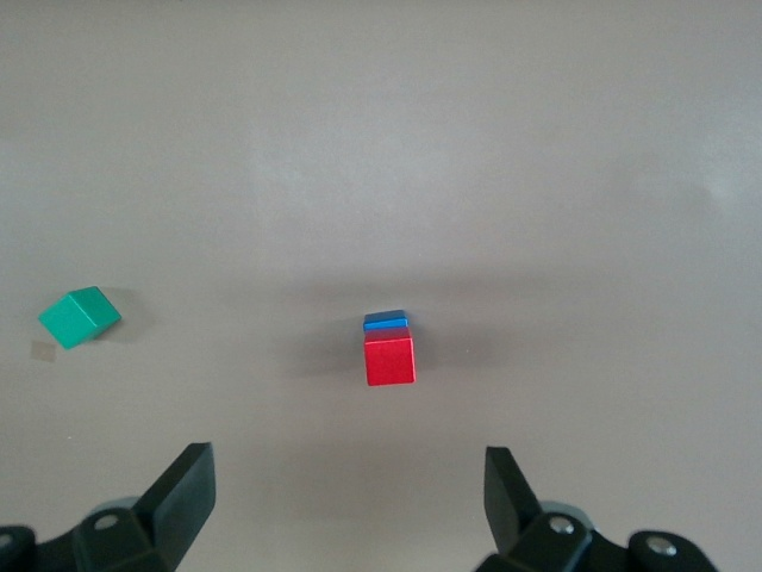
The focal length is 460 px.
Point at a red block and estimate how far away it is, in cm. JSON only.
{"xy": [389, 362], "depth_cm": 47.2}
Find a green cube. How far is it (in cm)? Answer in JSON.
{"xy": [83, 315], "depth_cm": 51.2}
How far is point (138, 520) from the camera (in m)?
0.11
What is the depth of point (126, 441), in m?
0.59
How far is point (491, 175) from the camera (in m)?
0.54
